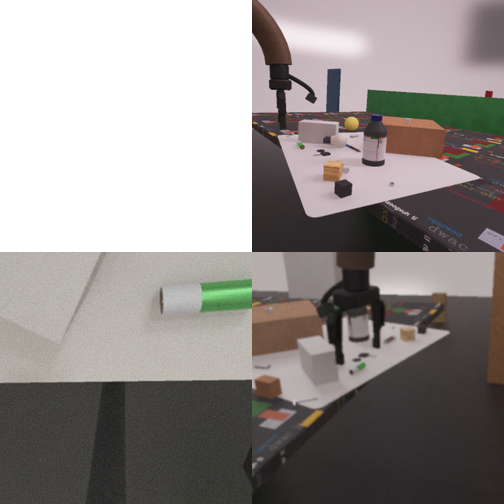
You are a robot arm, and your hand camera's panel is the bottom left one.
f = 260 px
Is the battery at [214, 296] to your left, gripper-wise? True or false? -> false
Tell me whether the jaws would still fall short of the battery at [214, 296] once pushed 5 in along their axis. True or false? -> false
